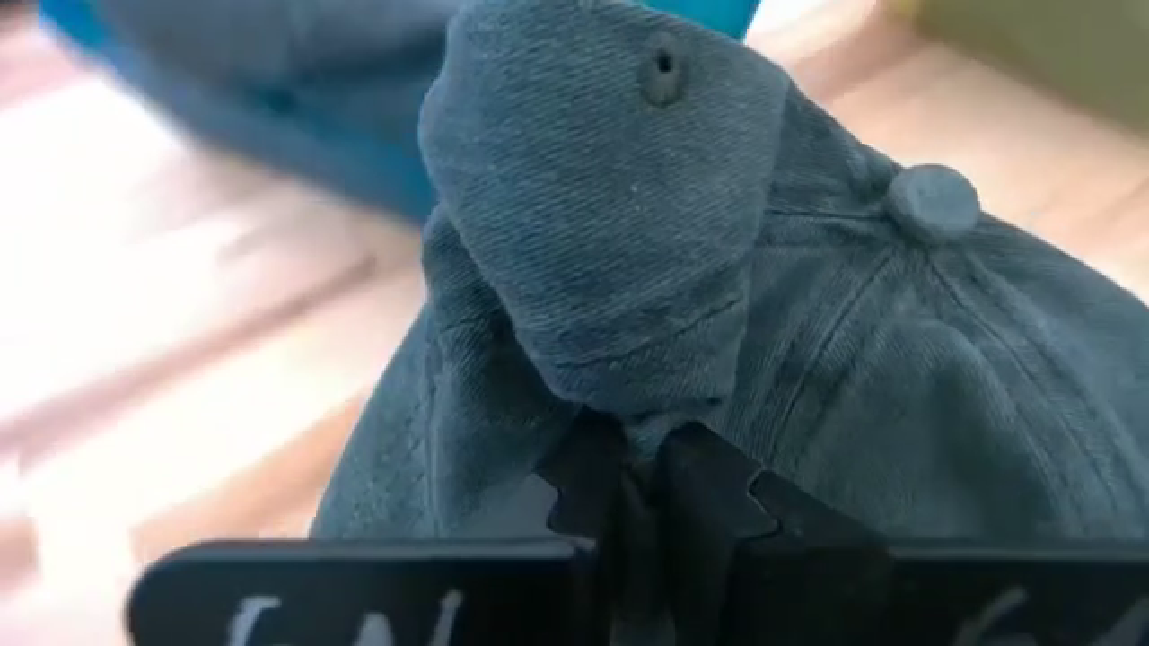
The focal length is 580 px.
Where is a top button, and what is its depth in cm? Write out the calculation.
Pixel: (930, 198)
Edges: (891, 185), (977, 218)
Apparent span = √((977 - 891)² + (218 - 185)²) = 92 px
Real span ≈ 1.7 cm
Depth = focal length · real span / apparent span = 580 · 1.7 / 92 = 10.7 cm
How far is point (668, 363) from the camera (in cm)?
9.2
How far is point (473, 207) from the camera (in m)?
0.089
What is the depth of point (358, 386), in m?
0.234
